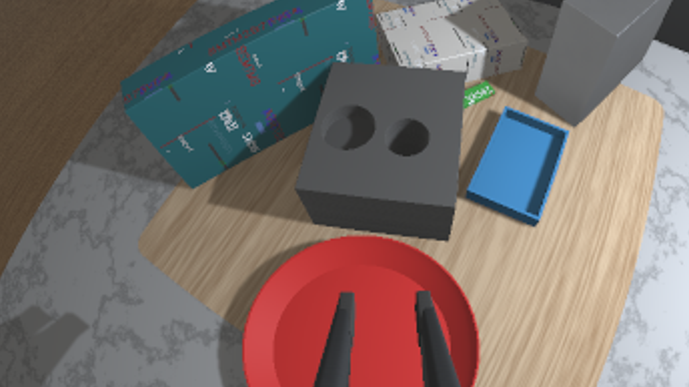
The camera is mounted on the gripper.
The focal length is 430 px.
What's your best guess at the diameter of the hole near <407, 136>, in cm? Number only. 4
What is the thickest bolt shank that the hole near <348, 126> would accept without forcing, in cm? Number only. 5
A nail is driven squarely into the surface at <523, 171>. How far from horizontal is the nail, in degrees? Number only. 90
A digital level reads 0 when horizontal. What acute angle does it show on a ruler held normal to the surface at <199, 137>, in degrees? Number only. 0
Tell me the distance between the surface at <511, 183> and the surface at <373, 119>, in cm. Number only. 14
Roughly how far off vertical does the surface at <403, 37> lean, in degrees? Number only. 90
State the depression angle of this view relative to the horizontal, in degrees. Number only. 62
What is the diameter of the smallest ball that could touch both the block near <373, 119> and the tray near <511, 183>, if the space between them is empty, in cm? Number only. 1
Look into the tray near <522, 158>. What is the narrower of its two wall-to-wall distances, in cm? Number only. 7
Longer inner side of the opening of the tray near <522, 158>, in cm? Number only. 10
